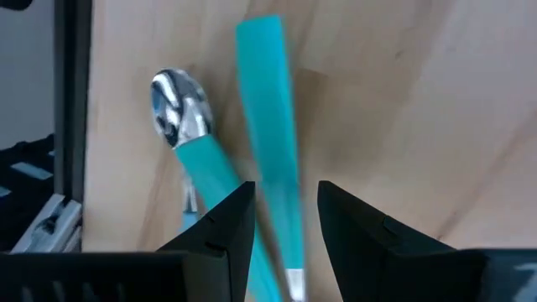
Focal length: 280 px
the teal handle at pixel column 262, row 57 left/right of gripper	left
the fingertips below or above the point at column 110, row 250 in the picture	above
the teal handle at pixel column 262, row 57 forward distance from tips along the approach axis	1.0 cm
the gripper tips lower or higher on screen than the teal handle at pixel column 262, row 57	lower
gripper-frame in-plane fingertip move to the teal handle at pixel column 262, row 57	1.3 cm to the left, 5.2 cm up
